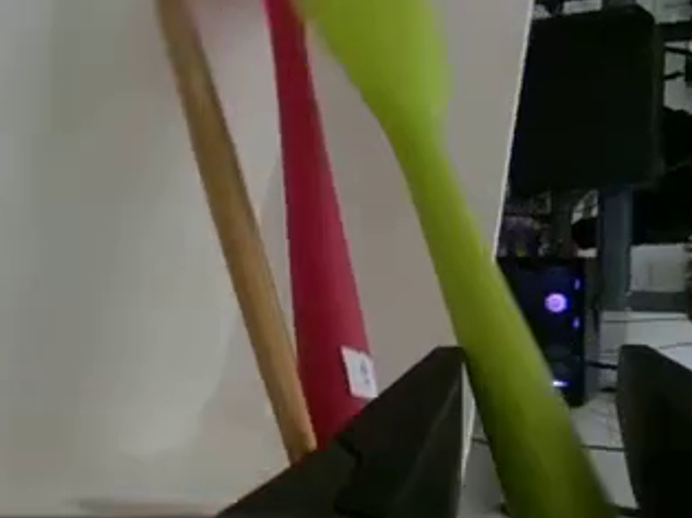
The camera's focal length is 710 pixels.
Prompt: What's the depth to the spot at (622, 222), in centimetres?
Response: I'd estimate 192.8 cm.

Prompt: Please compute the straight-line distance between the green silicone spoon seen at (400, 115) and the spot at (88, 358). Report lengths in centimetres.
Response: My estimate is 10.0 cm.

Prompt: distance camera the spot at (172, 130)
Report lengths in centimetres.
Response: 20.5 cm or so.

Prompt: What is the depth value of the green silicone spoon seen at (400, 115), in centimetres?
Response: 13.3 cm, roughly.

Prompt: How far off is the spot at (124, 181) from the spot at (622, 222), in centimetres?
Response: About 193.1 cm.

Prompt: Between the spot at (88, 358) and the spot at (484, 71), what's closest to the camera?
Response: That's the spot at (88, 358).

